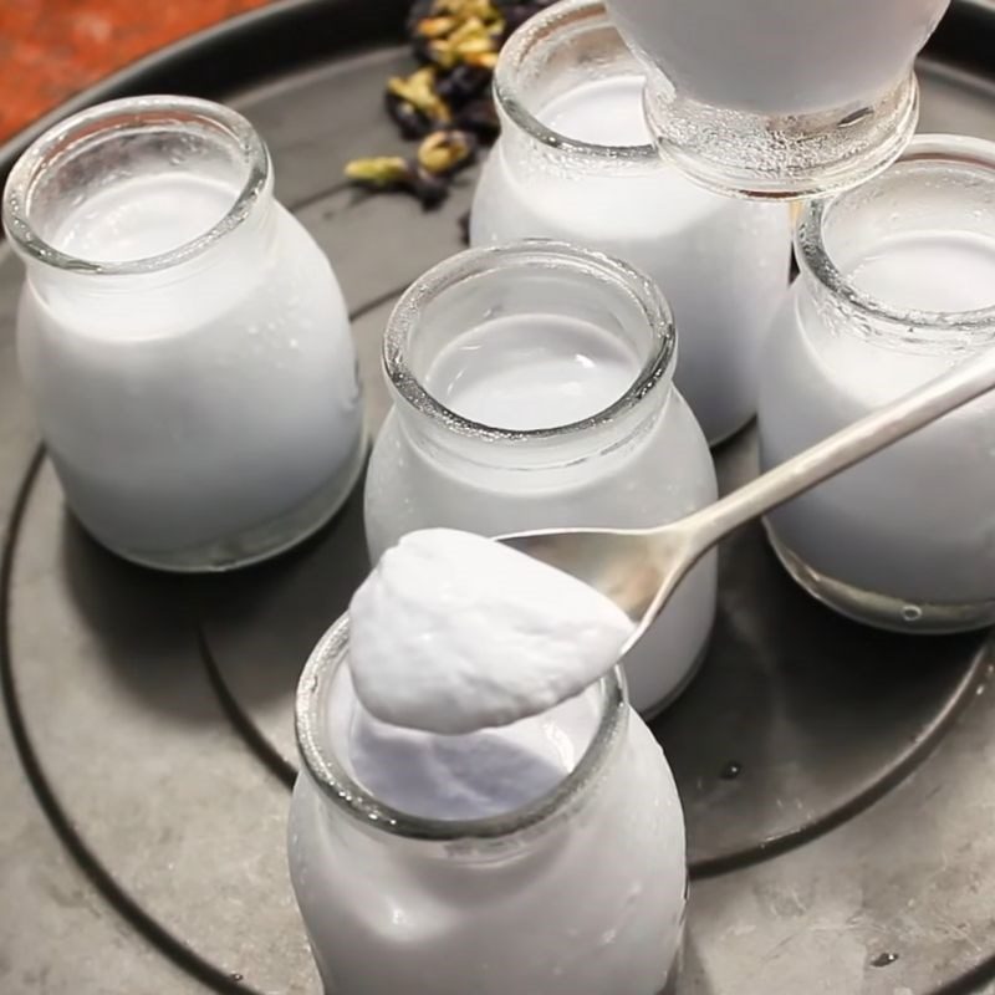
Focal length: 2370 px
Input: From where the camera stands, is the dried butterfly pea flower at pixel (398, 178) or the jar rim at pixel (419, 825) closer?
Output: the jar rim
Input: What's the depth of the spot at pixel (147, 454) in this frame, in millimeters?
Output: 437 mm
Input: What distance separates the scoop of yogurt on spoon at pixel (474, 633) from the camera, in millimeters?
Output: 333 mm
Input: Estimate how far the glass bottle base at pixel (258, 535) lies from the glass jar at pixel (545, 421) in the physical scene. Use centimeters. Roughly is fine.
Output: 8 cm
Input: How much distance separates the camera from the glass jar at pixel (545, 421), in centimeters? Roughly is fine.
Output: 40 cm
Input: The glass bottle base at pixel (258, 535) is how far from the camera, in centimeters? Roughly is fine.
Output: 46 cm
